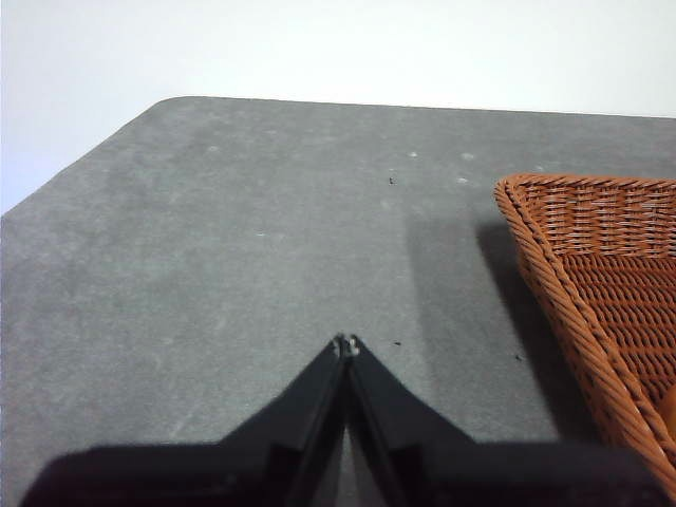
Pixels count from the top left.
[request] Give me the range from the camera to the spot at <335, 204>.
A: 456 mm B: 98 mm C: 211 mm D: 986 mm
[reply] A
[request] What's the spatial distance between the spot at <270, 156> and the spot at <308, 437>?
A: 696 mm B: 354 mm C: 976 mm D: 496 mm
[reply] D
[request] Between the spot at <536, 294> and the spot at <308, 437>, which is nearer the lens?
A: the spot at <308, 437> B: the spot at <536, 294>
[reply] A
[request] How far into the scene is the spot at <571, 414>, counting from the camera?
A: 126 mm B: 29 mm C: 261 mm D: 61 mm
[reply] C
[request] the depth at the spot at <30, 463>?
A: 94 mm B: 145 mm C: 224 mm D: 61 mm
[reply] C
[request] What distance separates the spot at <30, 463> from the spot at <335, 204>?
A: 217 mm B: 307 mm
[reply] B
